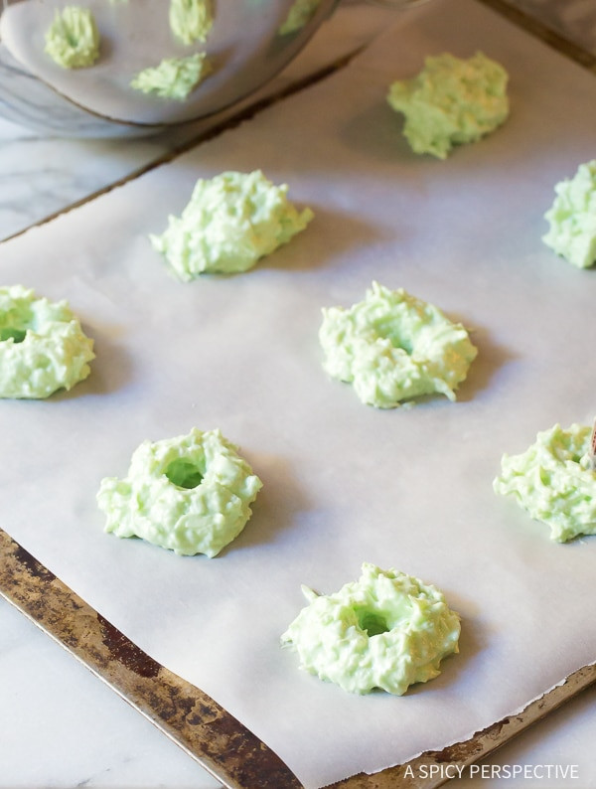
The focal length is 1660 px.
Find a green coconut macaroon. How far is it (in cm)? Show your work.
Position in the image: (374, 633)
Edges: (281, 641), (458, 625)
Span in the image = √((458 - 281)² + (641 - 625)²) = 178 px
True span ≈ 5.8 cm
Distance = focal length × true span / span in the image = 1660 × 5.8 / 178 = 54.1 cm
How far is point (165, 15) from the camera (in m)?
0.624
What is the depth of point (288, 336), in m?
0.645
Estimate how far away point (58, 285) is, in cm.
65.4
